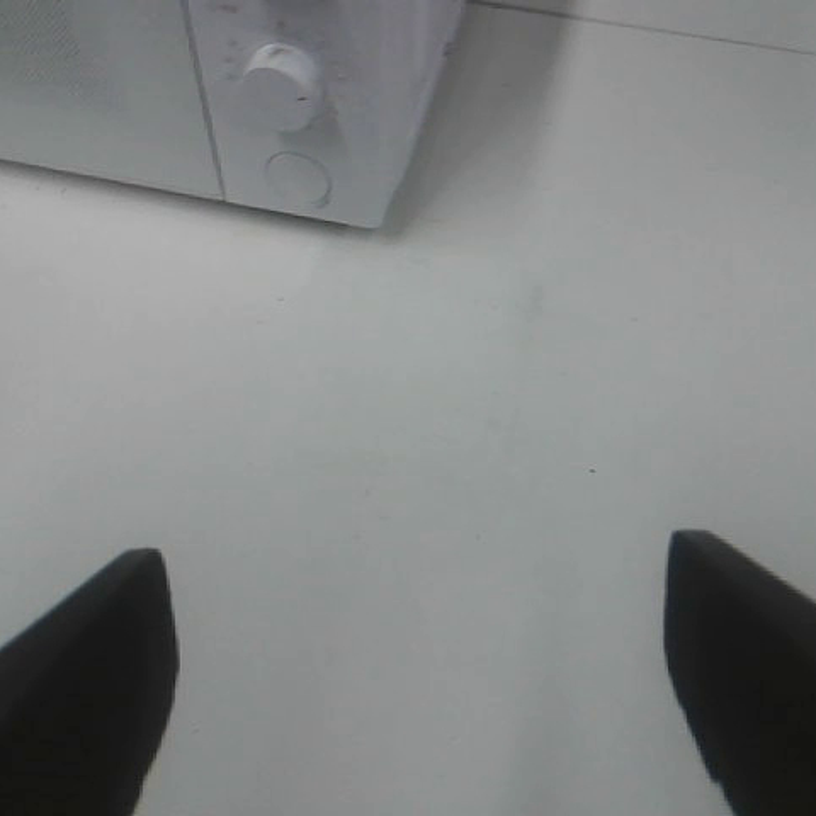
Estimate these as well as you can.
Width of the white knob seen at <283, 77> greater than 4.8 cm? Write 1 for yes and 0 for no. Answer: 0
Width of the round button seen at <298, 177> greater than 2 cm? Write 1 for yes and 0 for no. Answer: 1
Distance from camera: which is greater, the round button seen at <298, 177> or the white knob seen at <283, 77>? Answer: The round button is further away.
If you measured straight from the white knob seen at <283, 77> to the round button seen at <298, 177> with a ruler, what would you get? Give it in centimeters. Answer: roughly 7.4 cm
